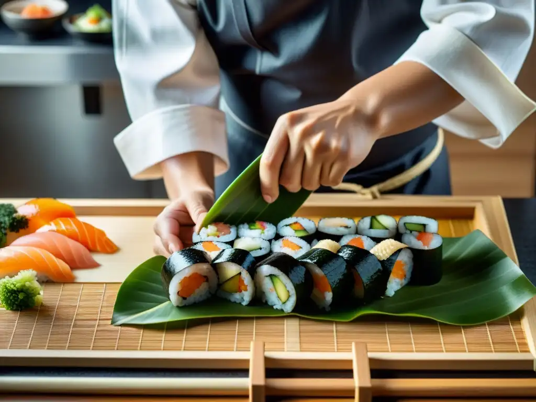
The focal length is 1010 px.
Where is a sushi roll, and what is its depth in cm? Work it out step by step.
Position in the image: (327, 275)
Edges: (319, 241), (334, 305)
Size in the image = sqrt((334 - 319)^2 + (305 - 241)^2) = 66 px
Real size: about 6.7 cm
Distance from the camera = focal length * real size / size in the image = 1010 * 6.7 / 66 = 102.5 cm
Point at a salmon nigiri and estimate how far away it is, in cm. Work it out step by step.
Position in the image: (59, 248)
Edges: (23, 236), (99, 265)
Size in the image = sqrt((99 - 23)^2 + (265 - 236)^2) = 81 px
Real size: about 9.0 cm
Distance from the camera = focal length * real size / size in the image = 1010 * 9.0 / 81 = 112.2 cm
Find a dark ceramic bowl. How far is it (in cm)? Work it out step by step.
Position in the image: (84, 34)
Edges: (62, 21), (110, 43)
Size in the image = sqrt((110 - 62)^2 + (43 - 21)^2) = 53 px
Real size: about 8.6 cm
Distance from the camera = focal length * real size / size in the image = 1010 * 8.6 / 53 = 163.9 cm
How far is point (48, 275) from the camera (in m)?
1.082
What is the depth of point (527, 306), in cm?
103.2
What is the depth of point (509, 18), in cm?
108.8
